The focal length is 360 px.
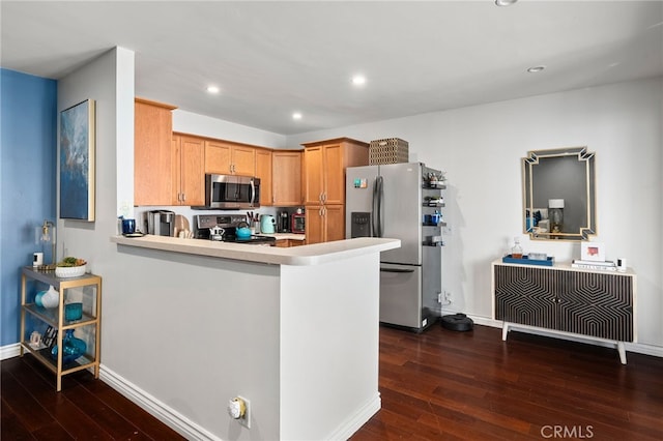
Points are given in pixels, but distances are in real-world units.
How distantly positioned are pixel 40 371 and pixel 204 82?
9.06ft

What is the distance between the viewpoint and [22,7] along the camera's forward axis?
2.10 metres

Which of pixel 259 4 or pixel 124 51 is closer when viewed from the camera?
pixel 259 4

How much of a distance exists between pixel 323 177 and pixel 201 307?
304 cm

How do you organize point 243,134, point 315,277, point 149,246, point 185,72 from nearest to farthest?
1. point 315,277
2. point 149,246
3. point 185,72
4. point 243,134

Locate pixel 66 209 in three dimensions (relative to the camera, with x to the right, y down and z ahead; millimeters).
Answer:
(-2257, -93, 3098)

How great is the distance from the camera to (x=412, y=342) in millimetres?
3629

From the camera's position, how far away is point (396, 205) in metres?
4.04

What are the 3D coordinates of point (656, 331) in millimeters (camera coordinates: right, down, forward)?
(2939, 1008, 3287)

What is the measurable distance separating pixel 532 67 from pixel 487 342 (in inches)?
101

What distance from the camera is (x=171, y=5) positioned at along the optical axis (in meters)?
2.08

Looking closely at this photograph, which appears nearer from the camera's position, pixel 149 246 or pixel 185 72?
pixel 149 246

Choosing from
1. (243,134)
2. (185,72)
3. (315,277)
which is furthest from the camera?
(243,134)

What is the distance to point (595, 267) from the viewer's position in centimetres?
326

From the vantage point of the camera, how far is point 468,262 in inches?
167

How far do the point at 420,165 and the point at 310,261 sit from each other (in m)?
2.65

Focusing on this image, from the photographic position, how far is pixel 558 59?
285cm

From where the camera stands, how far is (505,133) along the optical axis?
3.99 meters

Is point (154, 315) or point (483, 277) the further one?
point (483, 277)

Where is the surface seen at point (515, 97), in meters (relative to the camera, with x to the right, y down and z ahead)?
(1.95, -1.30, 3.86)

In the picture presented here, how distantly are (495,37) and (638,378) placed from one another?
282cm

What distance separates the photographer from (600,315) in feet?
10.3

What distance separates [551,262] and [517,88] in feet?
5.62
